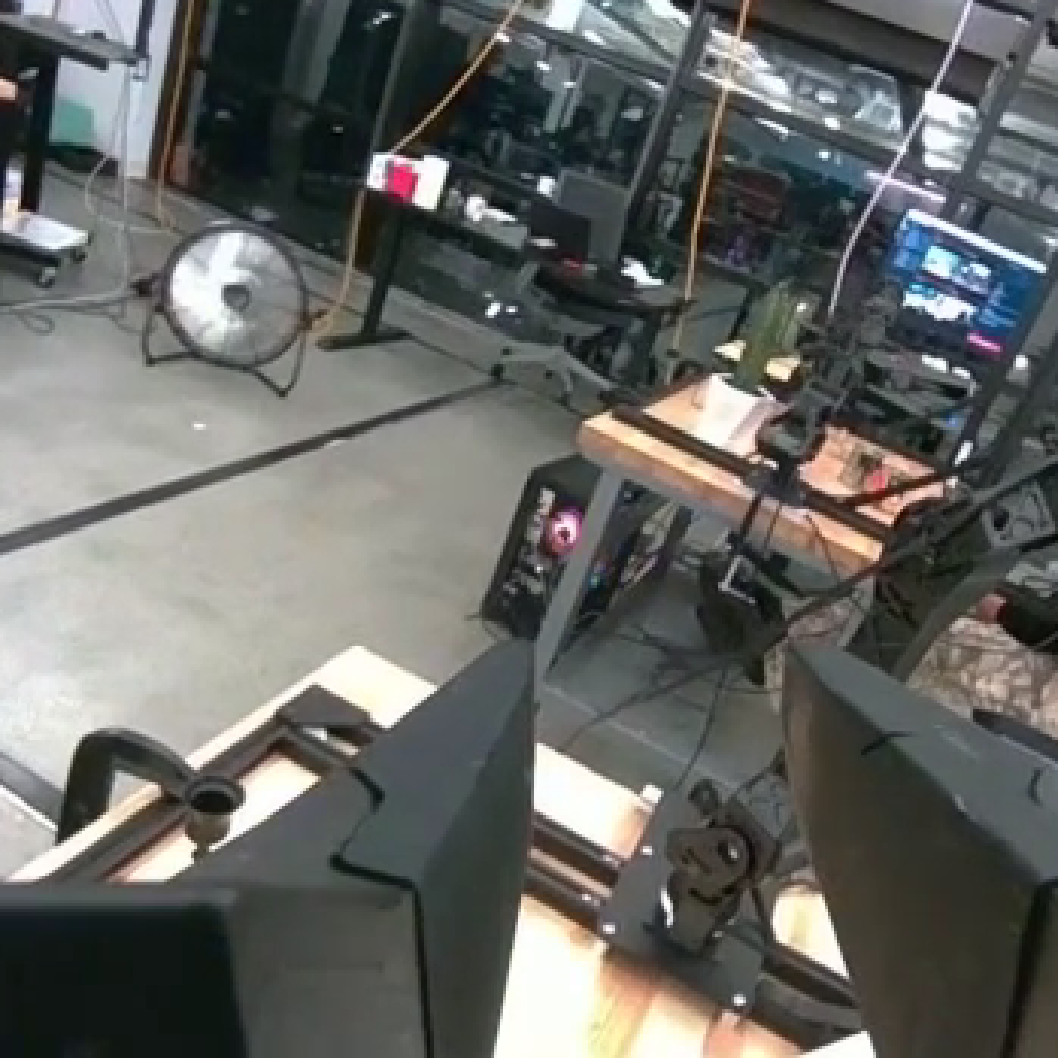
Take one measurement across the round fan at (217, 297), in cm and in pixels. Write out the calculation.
Actual size ≈ 60.3 cm
Edge pixels: (152, 281), (305, 320)
Apparent size = √((305 − 152)² + (320 − 281)²) = 158 px
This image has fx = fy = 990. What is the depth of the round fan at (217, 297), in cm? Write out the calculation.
Depth = focal length × actual size / apparent size = 990 × 60.3 / 158 = 377.8 cm
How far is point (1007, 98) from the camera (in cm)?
417.3
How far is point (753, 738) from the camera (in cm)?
248.5
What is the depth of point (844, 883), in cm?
8.9
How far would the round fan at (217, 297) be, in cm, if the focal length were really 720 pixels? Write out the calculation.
Depth = focal length × actual size / apparent size = 720 × 60.3 / 158 = 274.8 cm
